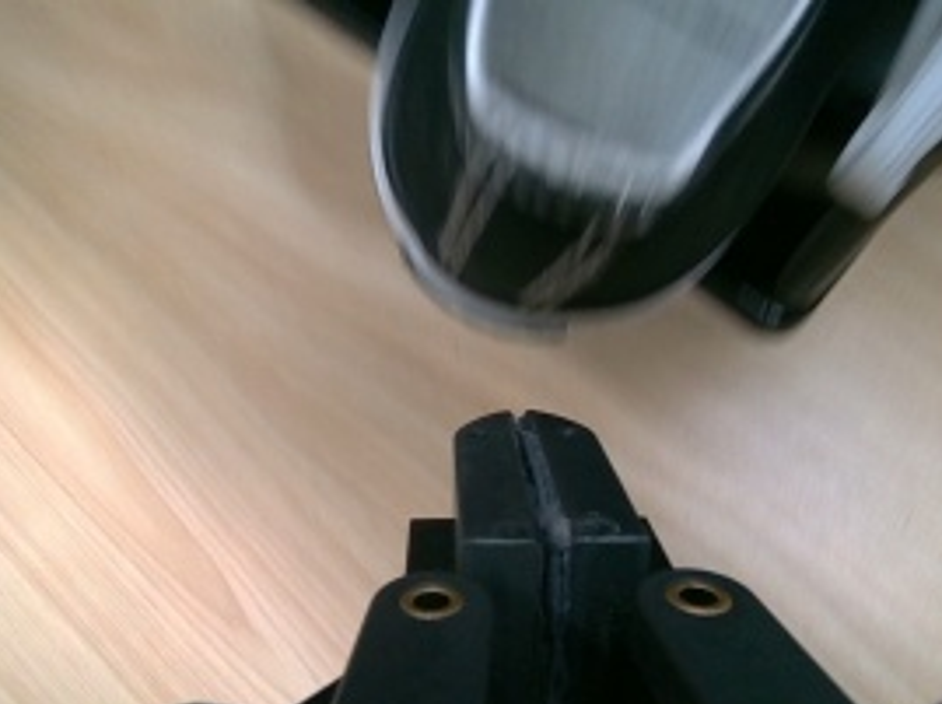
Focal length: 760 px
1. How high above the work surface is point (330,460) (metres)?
0.000
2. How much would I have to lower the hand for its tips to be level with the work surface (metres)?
0.137
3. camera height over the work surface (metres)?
0.247
